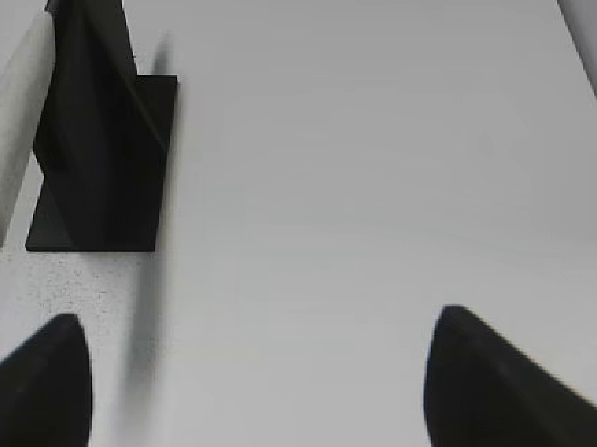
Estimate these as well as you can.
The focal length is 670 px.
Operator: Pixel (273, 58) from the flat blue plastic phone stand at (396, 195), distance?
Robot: No flat blue plastic phone stand in view, so I can't say.
